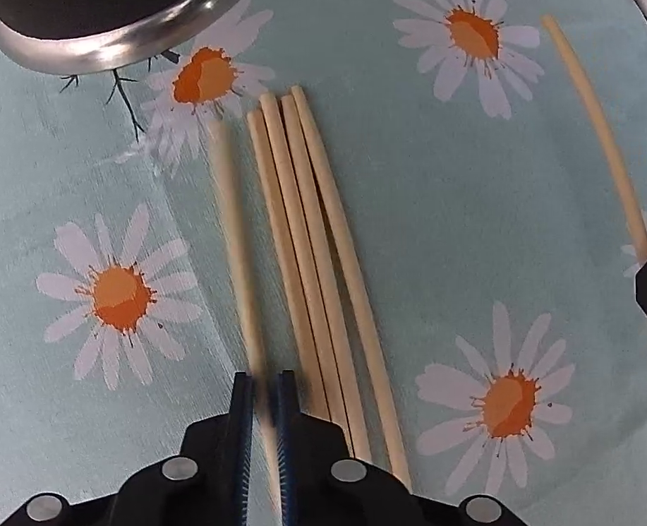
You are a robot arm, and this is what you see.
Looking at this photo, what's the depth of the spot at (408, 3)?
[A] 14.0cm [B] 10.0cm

A

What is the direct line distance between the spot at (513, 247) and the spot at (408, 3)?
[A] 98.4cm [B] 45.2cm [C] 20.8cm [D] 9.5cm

D

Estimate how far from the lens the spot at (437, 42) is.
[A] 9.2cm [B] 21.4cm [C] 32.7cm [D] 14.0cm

D

